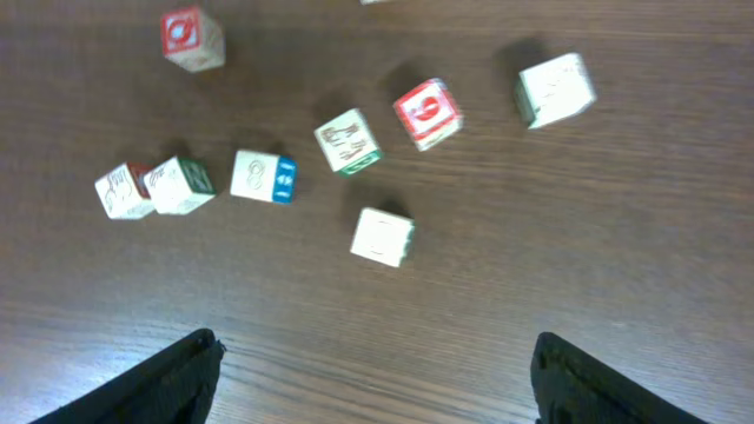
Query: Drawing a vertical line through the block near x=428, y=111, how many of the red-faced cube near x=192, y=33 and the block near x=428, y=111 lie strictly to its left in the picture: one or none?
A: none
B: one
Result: B
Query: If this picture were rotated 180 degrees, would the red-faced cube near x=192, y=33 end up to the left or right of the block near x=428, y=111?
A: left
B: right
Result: B
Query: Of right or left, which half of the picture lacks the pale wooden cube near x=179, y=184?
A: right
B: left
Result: A
